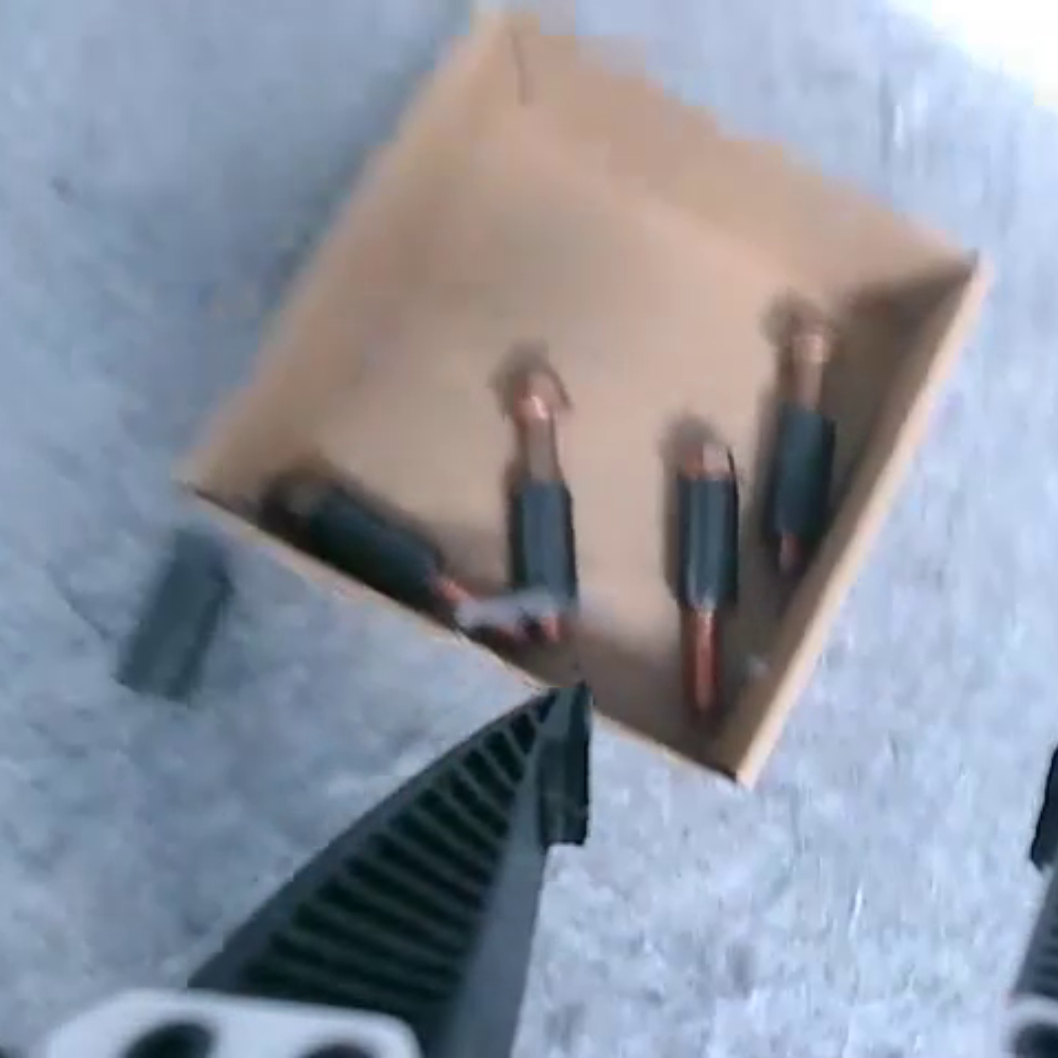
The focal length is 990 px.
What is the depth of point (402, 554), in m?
0.268
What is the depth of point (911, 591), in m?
0.297
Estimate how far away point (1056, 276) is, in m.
0.322
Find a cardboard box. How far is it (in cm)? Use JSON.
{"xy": [549, 203], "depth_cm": 30.8}
